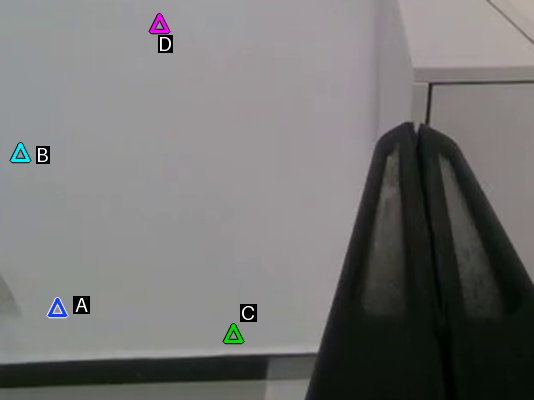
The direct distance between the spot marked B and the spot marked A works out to thirty-two centimetres.
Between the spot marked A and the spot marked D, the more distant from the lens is the spot marked A.
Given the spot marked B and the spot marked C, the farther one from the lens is the spot marked C.
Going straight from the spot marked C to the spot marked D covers fifty-eight centimetres.
